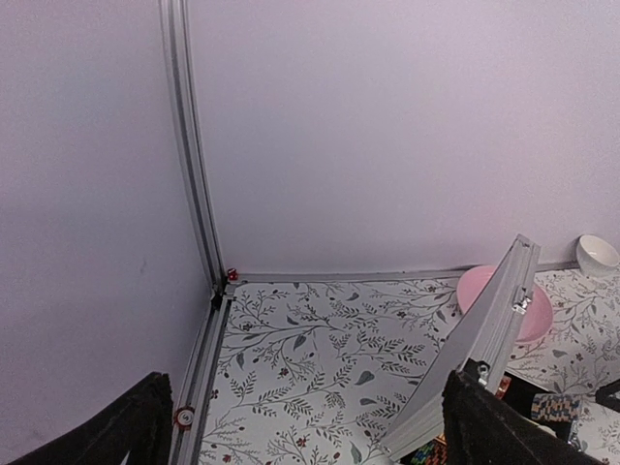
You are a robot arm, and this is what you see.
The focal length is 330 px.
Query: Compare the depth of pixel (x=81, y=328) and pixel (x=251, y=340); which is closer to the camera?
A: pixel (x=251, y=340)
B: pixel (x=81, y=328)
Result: B
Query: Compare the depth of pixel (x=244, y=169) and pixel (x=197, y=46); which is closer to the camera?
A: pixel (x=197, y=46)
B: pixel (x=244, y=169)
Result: A
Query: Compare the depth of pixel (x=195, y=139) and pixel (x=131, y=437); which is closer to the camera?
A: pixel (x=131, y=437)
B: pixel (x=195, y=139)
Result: A
